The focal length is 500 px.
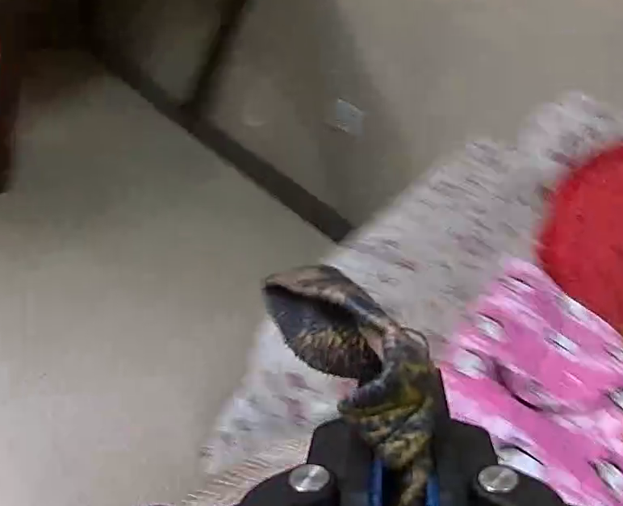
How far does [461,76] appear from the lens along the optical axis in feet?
3.92

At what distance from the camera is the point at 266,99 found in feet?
5.01

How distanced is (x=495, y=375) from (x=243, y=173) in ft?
4.22

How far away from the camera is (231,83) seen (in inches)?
61.74

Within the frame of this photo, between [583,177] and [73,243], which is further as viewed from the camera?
[73,243]

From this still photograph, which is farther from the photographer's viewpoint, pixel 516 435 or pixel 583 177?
pixel 583 177

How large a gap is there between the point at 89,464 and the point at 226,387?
0.34 metres

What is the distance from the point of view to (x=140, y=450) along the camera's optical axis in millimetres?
824

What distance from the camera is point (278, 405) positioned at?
1.429 ft

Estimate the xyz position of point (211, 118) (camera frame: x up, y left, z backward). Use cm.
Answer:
(46.3, 35.6, -165.7)

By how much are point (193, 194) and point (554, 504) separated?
1.41 meters

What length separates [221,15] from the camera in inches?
56.61

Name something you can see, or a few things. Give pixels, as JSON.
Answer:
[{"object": "bedcover", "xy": [544, 373]}]

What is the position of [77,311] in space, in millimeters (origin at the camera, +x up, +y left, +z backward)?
(-121, 507, -976)

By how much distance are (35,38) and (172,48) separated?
2.120 ft

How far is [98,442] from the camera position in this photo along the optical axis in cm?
79.8

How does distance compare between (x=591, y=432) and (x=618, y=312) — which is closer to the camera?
(x=591, y=432)

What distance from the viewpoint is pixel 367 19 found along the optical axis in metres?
1.26
